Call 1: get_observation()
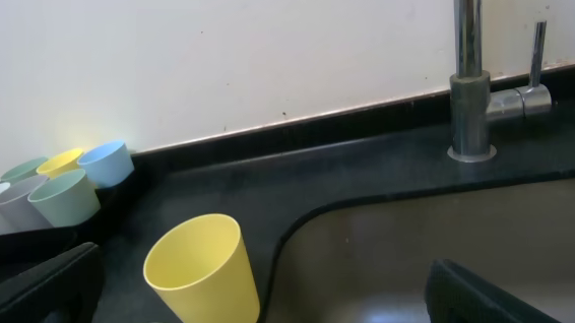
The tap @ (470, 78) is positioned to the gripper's right.
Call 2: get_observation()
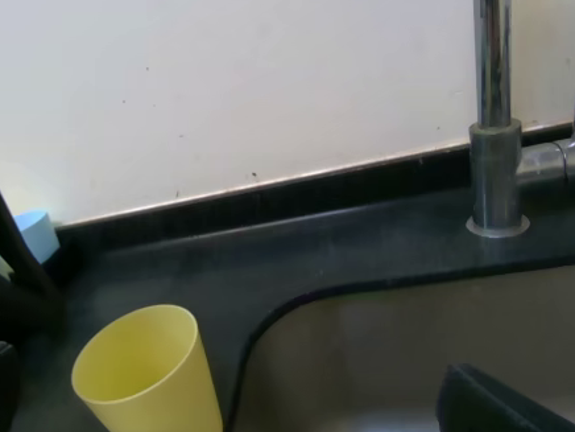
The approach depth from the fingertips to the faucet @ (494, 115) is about 28 cm.
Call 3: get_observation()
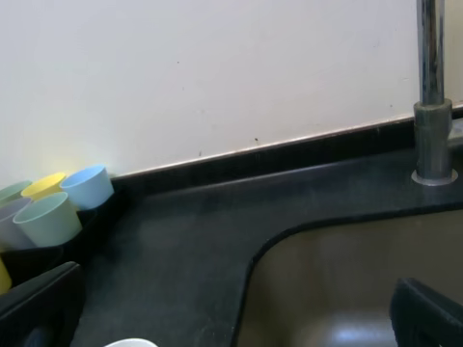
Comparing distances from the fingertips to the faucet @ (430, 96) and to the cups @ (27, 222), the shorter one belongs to the faucet.
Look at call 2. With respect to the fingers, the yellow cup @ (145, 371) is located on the left.
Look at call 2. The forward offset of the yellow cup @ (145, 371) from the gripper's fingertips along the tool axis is 14 cm.
